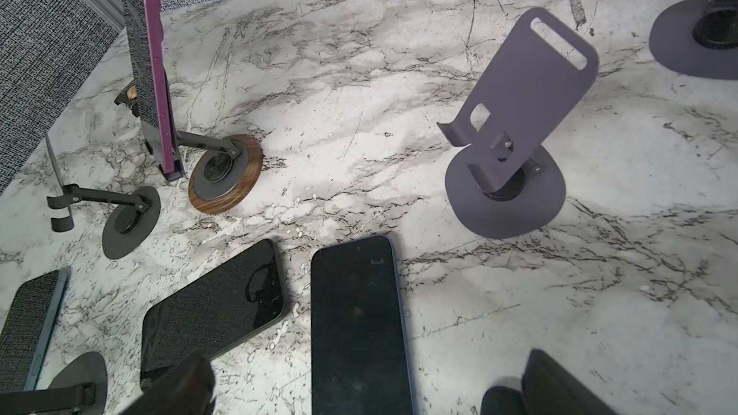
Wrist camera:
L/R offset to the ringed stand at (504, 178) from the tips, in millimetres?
right by 78 mm
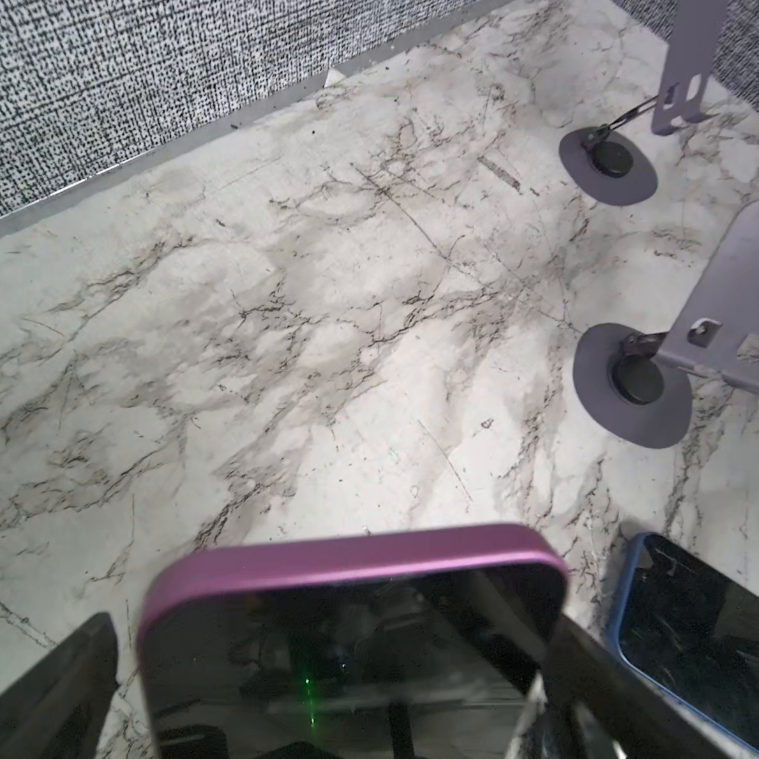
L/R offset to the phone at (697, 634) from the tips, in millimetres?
right by 199 mm
